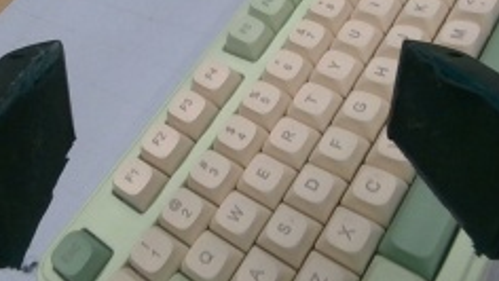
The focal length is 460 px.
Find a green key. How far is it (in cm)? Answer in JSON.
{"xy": [81, 254], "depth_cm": 17.6}
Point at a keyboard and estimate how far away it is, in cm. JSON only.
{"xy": [261, 237], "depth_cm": 16.5}
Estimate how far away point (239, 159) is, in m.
0.18
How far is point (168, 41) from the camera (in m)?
0.29
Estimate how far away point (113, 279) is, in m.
0.17
